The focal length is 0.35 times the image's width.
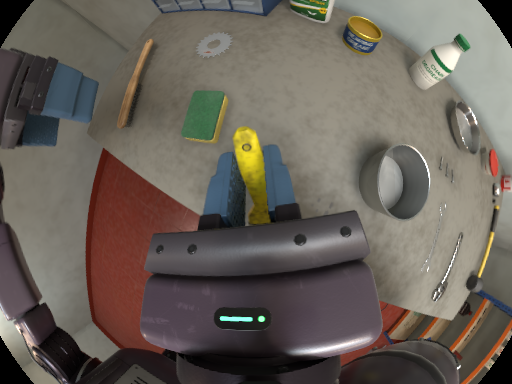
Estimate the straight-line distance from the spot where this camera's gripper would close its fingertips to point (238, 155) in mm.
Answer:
18

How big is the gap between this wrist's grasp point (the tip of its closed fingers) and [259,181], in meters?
0.012

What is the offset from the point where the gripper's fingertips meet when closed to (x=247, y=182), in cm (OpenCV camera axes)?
(-0.5, 1.0, 0.6)

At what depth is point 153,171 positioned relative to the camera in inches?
13.08

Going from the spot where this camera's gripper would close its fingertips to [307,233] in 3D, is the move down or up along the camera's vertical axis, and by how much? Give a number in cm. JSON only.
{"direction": "down", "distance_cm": 3.3}

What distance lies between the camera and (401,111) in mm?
259

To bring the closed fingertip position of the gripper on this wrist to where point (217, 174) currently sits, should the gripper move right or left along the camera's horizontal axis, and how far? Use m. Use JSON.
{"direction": "left", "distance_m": 0.021}

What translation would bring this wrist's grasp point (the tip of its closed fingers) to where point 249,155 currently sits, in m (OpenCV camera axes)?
(-0.002, -0.007, -0.014)

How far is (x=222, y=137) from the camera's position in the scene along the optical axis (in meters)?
0.310

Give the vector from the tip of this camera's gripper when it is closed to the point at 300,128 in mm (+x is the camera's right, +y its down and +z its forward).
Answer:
(80, -94, 161)

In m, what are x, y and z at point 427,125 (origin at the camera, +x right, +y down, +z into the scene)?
(0.394, -0.153, 0.248)

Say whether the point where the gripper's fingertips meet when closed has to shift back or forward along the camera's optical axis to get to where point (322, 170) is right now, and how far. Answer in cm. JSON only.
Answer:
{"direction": "forward", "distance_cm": 15.9}

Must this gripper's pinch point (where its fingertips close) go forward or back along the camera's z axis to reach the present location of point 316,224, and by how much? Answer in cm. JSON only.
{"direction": "back", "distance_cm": 6.6}

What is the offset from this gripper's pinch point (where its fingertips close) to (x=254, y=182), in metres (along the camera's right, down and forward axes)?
(0.001, 0.010, 0.006)

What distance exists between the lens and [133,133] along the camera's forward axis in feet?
1.111

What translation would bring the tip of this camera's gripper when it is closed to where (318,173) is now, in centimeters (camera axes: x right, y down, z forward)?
(10.9, -1.4, 16.0)

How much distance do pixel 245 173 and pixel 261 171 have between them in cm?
1.2

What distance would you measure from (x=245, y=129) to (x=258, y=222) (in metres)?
0.106

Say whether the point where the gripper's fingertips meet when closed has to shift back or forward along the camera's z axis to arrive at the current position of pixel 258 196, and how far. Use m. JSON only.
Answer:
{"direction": "forward", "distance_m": 0.019}

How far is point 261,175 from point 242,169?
1.5cm
